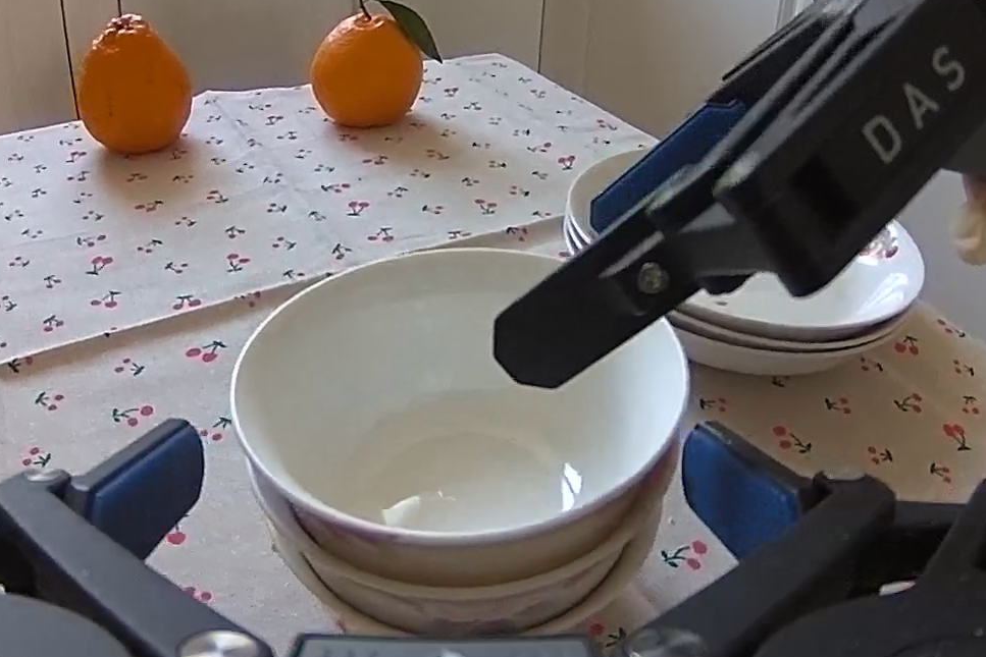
Should a rope on the plate at (879, 283) be pulled leftwards to centre it in the frame?

Yes

With columns numbered from the right edge, is the column shift that would bring the plate at (879, 283) to the centre negative or positive?

Positive

